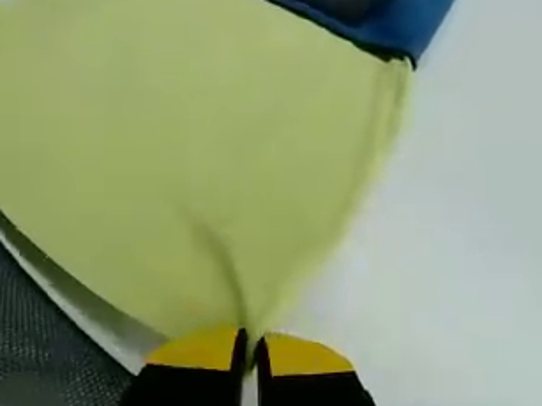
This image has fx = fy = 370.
distance from the point at (345,177) to the point at (209,18) (millimetres) = 103
Euclidean distance the point at (110,23) to the point at (463,182) (millimetres) = 181
nearest pick (the point at (110,23), the point at (345,177)) = point at (345,177)
camera-to-point at (512,138) distance (millimetres) = 148
farther one between the point at (209,18) and the point at (537,218) = point at (209,18)
Euclidean distance the point at (152,260) to the point at (512,138) (millimetres) = 164
the point at (152,260) camera range (millimetres) = 124
